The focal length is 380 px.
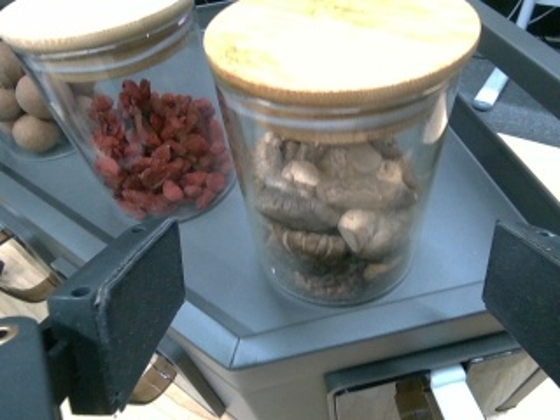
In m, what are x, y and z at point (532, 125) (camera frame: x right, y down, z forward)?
(0.862, -0.289, 1.243)

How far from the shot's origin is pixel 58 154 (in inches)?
8.84

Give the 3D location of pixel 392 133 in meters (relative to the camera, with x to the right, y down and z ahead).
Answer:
(0.026, -0.017, 0.085)

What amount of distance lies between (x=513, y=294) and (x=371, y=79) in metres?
0.055

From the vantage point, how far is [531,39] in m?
0.144

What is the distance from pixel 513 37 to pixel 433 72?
0.340 feet

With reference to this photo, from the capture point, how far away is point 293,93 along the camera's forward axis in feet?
0.249

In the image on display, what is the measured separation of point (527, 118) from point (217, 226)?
1.457m

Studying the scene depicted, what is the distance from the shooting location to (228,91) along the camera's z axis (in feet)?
0.289

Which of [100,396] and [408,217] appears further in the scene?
[408,217]

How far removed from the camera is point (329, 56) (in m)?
0.083

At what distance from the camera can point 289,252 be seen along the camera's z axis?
12.3 cm

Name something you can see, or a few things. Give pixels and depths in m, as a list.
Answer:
- handle (445, 389): 0.126 m

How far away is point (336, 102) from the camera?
0.247 feet

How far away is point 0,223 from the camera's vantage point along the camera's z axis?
208mm

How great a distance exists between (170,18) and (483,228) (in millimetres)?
142

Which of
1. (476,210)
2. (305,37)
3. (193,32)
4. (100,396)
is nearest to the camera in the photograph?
(100,396)

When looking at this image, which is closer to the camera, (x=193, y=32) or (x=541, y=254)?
(x=541, y=254)
